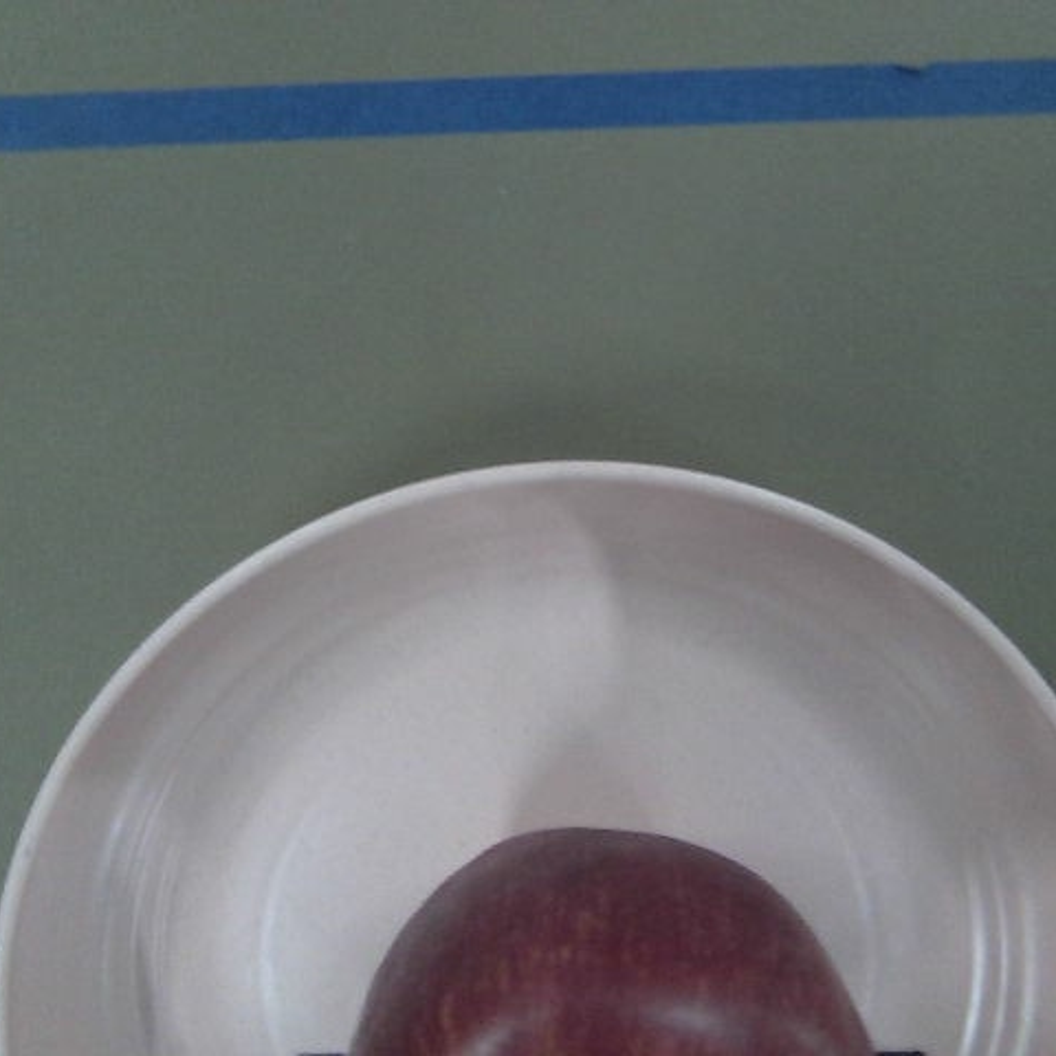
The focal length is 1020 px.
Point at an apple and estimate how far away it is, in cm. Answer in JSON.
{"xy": [573, 940], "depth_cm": 15.0}
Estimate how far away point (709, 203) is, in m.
0.191
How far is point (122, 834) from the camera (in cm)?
18.3
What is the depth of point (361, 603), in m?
0.182
